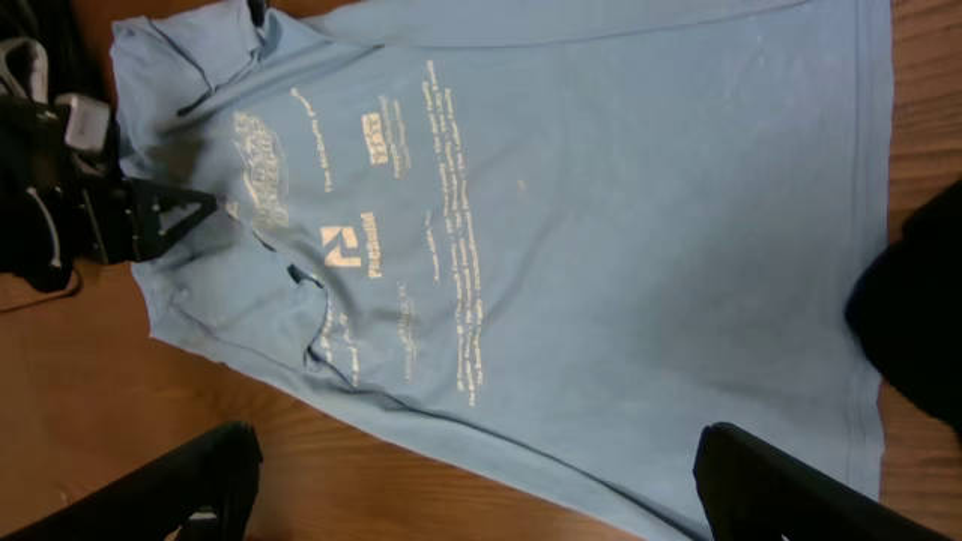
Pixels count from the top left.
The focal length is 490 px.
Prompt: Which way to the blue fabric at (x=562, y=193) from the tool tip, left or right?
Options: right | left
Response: right

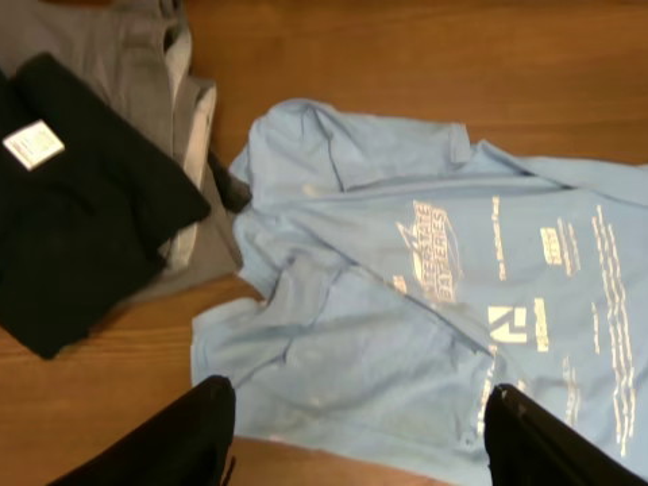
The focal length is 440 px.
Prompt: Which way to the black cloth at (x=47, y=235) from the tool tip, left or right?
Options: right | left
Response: left

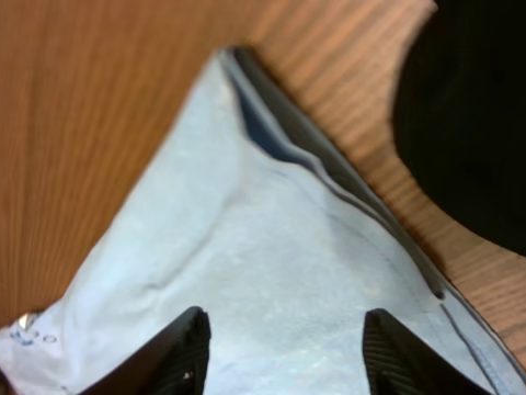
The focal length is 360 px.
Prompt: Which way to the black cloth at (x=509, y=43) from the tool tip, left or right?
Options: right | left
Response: right

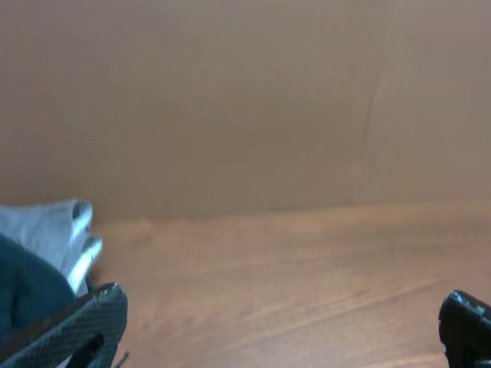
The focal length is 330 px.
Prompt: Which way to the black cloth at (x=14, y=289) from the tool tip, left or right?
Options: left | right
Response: left

